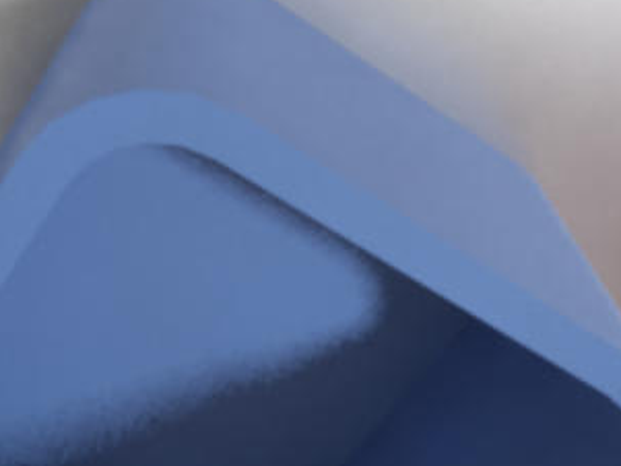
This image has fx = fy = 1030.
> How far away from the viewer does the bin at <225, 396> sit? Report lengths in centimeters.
About 18.4 cm.
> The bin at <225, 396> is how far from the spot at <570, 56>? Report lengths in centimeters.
About 8.3 cm.
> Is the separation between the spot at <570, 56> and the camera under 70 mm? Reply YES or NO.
NO.
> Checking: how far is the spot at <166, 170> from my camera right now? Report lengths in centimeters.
About 16.3 cm.
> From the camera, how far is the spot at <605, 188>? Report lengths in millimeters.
About 174 mm.
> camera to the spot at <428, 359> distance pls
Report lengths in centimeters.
About 18.4 cm.
